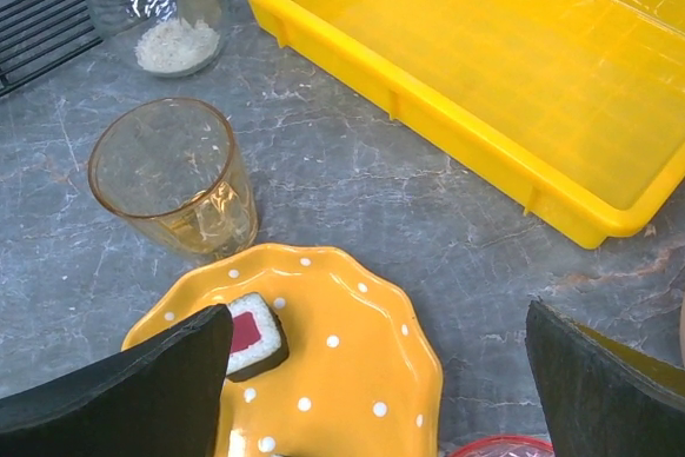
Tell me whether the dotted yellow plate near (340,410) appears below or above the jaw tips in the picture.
In the picture, the dotted yellow plate near (340,410) is below the jaw tips.
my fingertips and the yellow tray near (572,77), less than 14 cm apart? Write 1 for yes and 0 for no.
0
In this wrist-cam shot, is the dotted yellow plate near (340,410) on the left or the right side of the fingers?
Looks like left.
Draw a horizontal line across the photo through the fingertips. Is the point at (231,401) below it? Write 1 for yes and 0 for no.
1.
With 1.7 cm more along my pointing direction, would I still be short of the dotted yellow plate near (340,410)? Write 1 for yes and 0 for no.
1
